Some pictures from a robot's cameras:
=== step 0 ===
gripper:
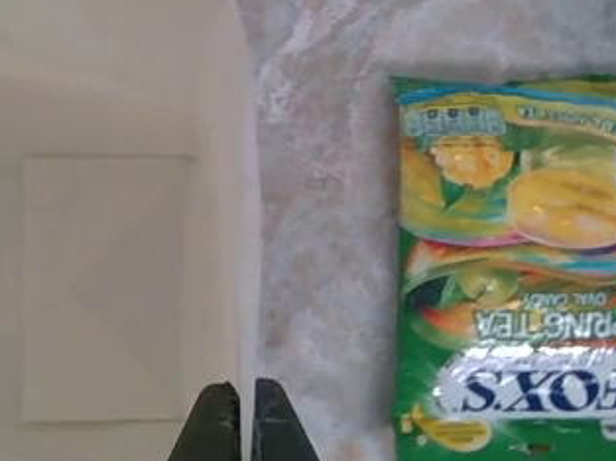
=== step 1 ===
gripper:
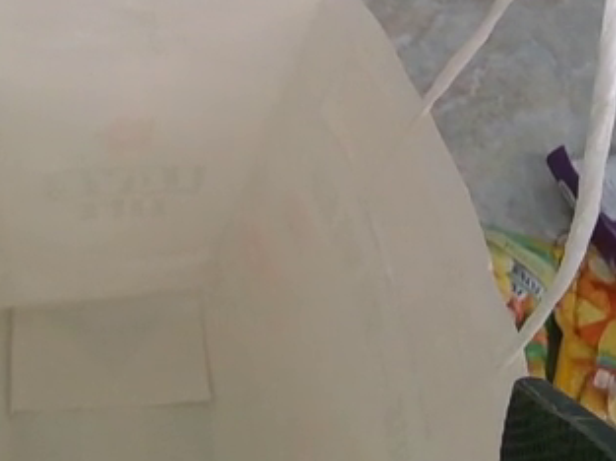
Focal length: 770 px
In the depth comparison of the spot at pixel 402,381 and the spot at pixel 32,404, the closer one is the spot at pixel 402,381.
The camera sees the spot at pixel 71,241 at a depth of 14.8 inches.
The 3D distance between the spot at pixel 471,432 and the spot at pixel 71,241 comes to 9.0 inches.
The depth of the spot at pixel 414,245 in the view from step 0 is 12.7 inches.
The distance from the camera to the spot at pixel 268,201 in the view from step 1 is 13.2 inches.
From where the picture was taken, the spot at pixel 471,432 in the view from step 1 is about 8.7 inches away.
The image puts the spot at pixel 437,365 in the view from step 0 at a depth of 12.6 inches.
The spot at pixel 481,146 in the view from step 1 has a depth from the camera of 23.4 inches.
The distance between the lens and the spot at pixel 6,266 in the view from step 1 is 15.1 inches.
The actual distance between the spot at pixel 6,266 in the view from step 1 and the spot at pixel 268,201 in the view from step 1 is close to 5.8 inches.
